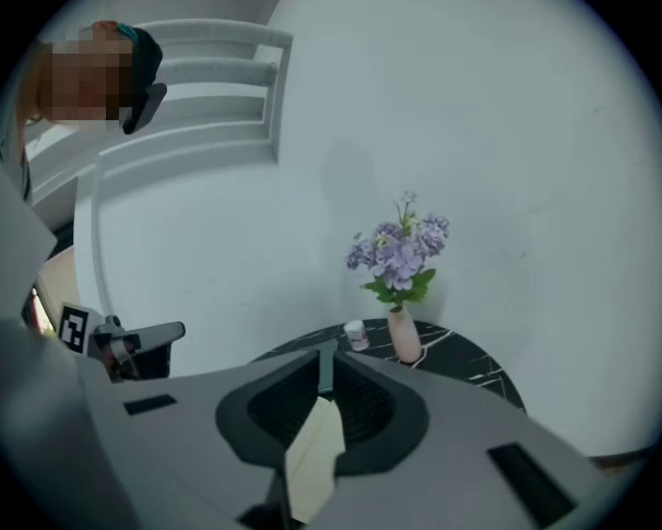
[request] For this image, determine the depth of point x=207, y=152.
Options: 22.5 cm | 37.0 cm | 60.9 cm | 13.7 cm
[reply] 60.9 cm
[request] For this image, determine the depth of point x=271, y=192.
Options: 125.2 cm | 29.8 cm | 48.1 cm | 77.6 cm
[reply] 77.6 cm
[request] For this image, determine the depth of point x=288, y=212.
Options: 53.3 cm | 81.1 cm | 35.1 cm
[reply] 81.1 cm
